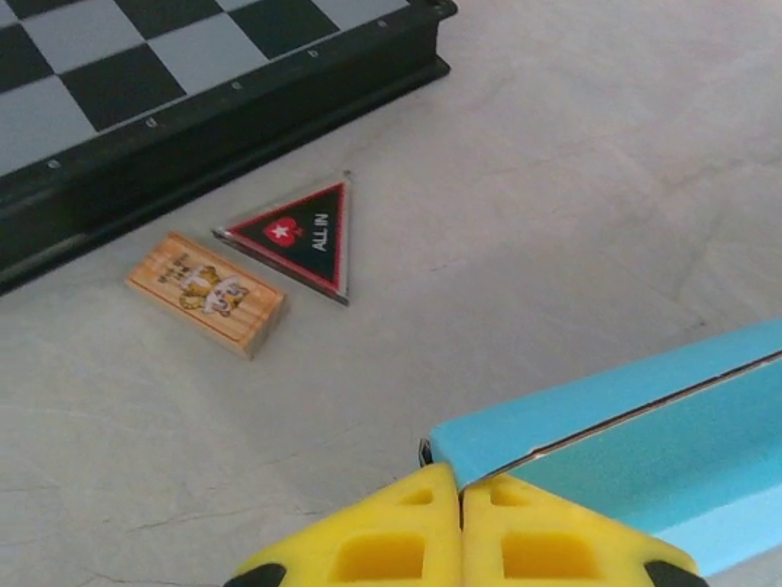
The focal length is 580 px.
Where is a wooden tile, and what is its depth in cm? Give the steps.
Position in the image: (206, 292)
Edge pixels: (189, 319), (226, 260)
Span in the image = sqrt((226 - 189)^2 + (319 - 260)^2) = 70 px
True span ≈ 2.9 cm
Depth = focal length * true span / span in the image = 580 * 2.9 / 70 = 24.0 cm
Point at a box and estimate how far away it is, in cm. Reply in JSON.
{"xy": [730, 402], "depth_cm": 9.9}
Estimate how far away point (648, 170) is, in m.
0.31
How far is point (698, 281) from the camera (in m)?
0.28
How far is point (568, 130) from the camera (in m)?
0.32
